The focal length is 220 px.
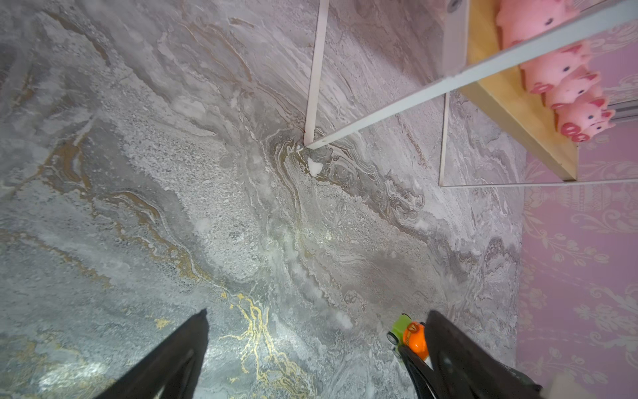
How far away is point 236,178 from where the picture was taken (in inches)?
8.18

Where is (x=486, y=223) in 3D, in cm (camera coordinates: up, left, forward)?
(-5.9, -39.0, 51.4)

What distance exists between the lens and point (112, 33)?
6.33 inches

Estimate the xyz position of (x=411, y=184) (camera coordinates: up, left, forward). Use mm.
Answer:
(18, -151, 358)

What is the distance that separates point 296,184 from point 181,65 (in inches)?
5.49

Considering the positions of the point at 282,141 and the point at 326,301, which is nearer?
the point at 282,141

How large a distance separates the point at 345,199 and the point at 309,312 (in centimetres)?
12.9

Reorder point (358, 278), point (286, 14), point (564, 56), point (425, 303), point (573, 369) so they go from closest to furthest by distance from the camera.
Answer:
1. point (564, 56)
2. point (286, 14)
3. point (358, 278)
4. point (425, 303)
5. point (573, 369)

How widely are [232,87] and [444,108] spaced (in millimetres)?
384

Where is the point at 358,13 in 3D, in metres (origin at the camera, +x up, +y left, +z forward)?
(0.227, -0.055, 0.297)

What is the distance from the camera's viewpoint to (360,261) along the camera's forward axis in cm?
29.4

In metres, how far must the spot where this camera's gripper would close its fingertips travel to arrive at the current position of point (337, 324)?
0.20

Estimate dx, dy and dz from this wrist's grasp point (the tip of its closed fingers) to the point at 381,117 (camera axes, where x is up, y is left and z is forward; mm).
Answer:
(104, -47, 67)

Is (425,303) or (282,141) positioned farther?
(425,303)

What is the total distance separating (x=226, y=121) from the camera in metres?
0.20

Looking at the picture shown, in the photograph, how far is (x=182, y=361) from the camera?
0.257ft

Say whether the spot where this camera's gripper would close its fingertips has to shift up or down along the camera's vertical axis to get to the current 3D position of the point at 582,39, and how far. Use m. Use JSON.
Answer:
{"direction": "up", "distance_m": 0.106}

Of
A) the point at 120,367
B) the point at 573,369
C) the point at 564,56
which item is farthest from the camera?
the point at 573,369

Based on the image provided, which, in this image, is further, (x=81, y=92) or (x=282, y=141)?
(x=282, y=141)

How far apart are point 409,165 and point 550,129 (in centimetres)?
16.5

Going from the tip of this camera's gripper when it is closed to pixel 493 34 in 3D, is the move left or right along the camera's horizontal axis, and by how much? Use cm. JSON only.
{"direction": "right", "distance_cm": 10.5}

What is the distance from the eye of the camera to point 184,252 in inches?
7.26

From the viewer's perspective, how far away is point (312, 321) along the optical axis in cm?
25.2

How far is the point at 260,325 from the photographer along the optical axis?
0.22 meters

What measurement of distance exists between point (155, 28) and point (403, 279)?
0.39 meters

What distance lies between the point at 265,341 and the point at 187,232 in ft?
0.41

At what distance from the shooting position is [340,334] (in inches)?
10.77
